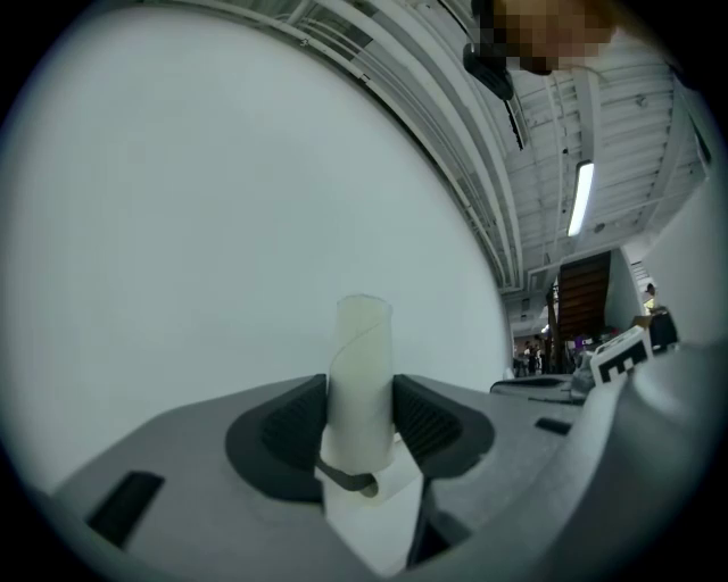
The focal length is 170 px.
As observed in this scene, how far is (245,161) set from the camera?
0.20 m

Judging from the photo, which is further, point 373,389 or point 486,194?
point 486,194

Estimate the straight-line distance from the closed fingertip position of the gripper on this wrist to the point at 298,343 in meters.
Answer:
0.14

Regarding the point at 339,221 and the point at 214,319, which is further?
the point at 339,221

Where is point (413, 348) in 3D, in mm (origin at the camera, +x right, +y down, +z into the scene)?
(118, 141, 392)

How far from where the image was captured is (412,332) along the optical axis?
1.324 ft

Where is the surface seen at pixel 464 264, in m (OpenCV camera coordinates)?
(0.633, -0.162, 0.985)

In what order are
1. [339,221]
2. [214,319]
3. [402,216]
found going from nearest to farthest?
[214,319], [339,221], [402,216]

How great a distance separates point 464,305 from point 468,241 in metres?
0.81

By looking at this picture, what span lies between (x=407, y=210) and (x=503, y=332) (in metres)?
2.89

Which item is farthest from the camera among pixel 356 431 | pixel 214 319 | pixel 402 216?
pixel 402 216

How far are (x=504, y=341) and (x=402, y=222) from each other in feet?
9.78

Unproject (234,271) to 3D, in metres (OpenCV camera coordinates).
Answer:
(-0.154, -0.023, 0.176)

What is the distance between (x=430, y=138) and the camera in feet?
3.12

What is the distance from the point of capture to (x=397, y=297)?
39.0 centimetres

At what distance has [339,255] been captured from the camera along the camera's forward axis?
0.30 metres

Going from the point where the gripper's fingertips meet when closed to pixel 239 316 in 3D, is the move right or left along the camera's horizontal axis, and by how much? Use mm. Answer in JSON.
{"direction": "left", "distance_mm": 151}

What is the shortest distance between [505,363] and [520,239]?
1.87m

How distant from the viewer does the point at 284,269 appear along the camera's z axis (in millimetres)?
222

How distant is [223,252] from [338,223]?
8.01 inches

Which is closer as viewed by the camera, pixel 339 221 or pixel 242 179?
pixel 242 179

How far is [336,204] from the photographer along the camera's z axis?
0.32 meters

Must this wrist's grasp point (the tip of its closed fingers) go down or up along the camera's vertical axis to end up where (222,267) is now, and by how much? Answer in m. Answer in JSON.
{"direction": "up", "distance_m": 0.080}

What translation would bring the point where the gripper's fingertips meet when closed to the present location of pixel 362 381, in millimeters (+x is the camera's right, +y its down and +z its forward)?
(-9, 6, -6)

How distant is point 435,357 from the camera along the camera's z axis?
462 mm

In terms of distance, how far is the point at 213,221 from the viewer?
0.540ft

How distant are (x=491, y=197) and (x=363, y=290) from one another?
1.68 m
